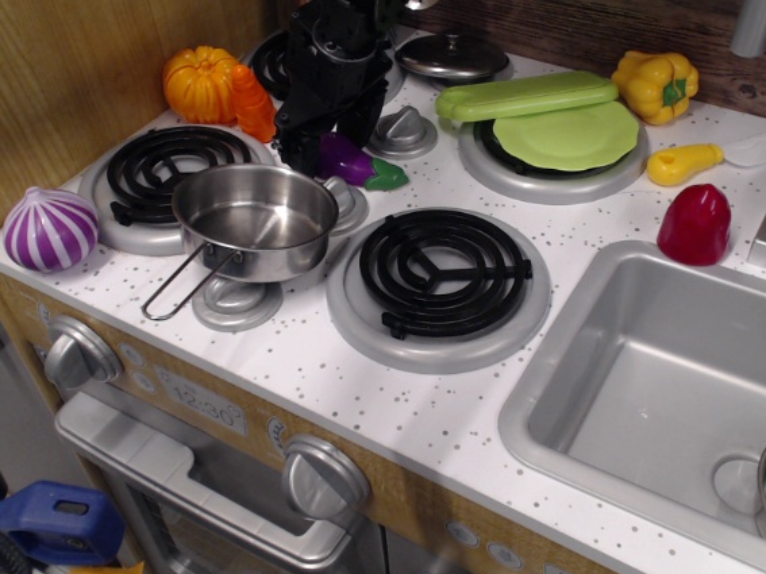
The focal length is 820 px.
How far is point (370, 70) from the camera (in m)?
0.555
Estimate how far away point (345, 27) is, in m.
0.481
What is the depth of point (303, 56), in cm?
51.8
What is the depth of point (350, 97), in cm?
53.8
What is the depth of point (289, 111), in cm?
52.1
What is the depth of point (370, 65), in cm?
55.7
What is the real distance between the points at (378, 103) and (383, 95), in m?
0.006
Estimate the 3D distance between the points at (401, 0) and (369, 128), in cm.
11.6
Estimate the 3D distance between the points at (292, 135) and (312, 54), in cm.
5.4
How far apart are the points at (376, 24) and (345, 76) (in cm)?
4.6
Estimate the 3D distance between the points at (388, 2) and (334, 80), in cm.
6.6
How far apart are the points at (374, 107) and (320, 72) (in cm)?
6.1
